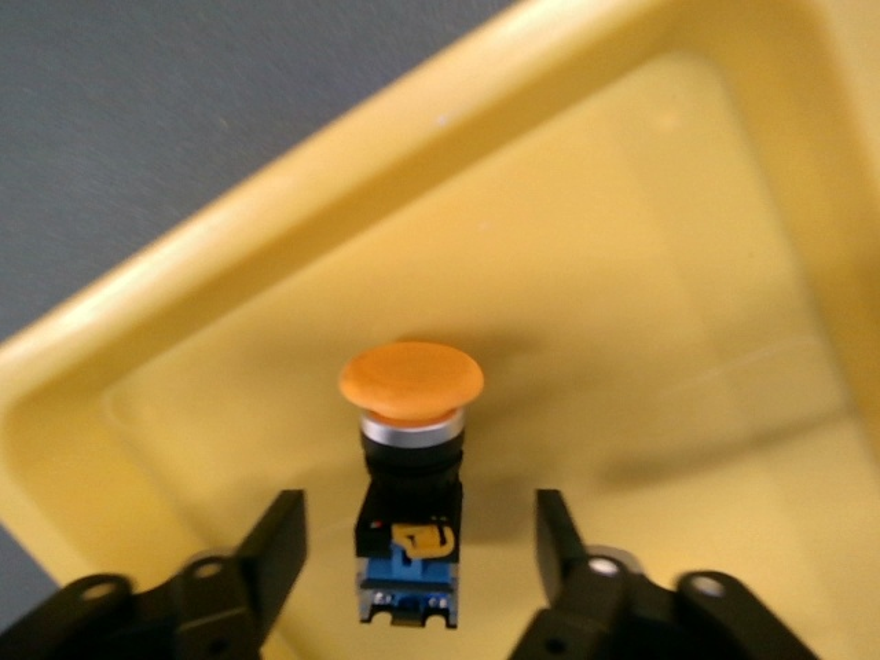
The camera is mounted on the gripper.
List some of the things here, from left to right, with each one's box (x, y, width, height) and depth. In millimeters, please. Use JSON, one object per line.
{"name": "yellow plastic tray", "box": [0, 0, 880, 660], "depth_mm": 148}
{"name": "orange push button switch", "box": [340, 341, 144, 85], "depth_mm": 131}

